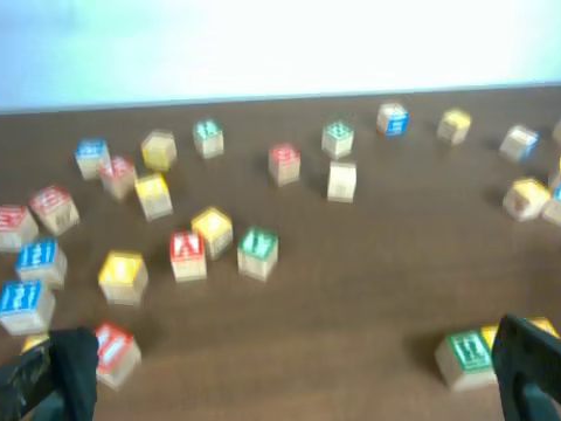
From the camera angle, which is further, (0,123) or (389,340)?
(0,123)

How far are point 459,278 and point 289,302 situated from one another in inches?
6.82

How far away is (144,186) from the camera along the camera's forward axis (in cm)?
41.4

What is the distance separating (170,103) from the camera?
0.61 meters

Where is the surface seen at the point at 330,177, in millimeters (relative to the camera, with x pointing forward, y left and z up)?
(438, -57, 38)

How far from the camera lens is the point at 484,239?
16.38 inches

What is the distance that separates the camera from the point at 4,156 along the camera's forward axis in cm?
49.7

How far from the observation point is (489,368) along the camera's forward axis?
0.234 feet

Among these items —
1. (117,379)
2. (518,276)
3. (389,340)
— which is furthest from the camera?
(518,276)

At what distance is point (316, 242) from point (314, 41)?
0.34m

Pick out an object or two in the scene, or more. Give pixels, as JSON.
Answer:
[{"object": "red cube", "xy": [115, 350]}]

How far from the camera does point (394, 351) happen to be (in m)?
0.32

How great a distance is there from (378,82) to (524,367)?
63.3 centimetres

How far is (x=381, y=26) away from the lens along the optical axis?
581 millimetres

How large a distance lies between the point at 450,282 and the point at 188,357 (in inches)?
10.07

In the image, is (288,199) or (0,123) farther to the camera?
(0,123)

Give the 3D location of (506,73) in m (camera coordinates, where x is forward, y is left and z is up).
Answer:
(0.675, -0.408, 0.248)

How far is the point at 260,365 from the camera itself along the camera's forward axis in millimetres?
307
